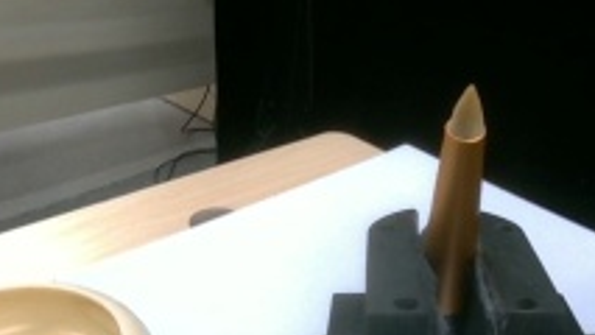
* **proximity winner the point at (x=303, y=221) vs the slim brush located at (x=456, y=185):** The slim brush located at (x=456, y=185)
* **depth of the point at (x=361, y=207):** 543 mm
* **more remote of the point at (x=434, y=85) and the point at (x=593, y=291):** The point at (x=434, y=85)
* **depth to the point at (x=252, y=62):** 1499 mm
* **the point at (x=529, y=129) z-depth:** 1196 mm
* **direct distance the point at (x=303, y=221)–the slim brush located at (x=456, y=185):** 432 mm
